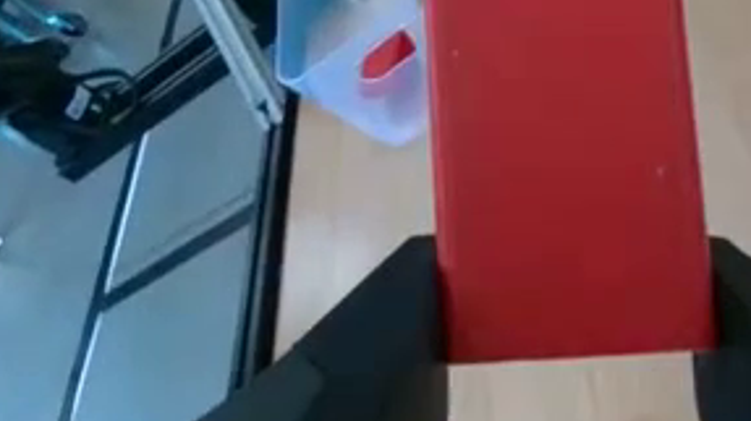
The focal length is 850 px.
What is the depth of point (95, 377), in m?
2.17
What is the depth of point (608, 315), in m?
0.08
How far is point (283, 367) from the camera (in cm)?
6.9
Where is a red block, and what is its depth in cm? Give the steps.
Position in the image: (571, 239)
Edges: (434, 107), (689, 87)
Size in pixels = √((689 − 434)² + (107 − 87)²) = 256 px
Physical size ≈ 2.6 cm
Distance from the camera = focal length × physical size / size in pixels = 850 × 2.6 / 256 = 8.6 cm
